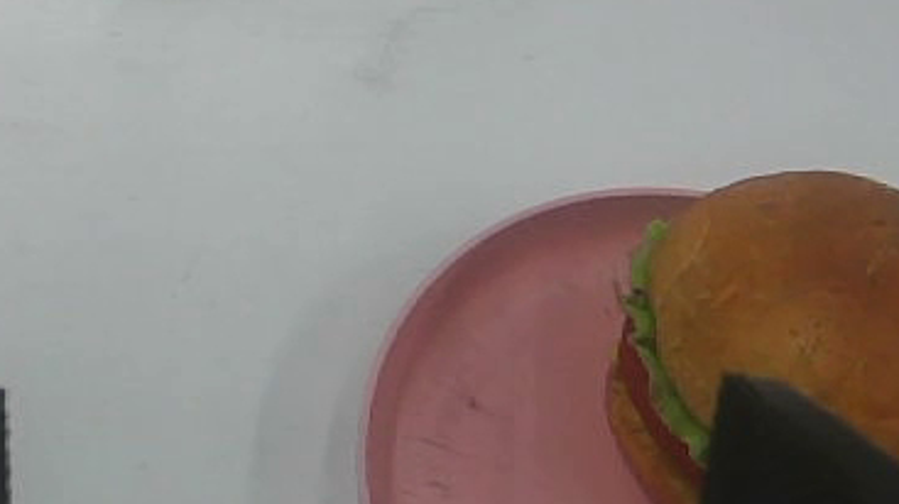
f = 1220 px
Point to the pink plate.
column 505, row 497
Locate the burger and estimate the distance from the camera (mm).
column 834, row 348, 313 mm
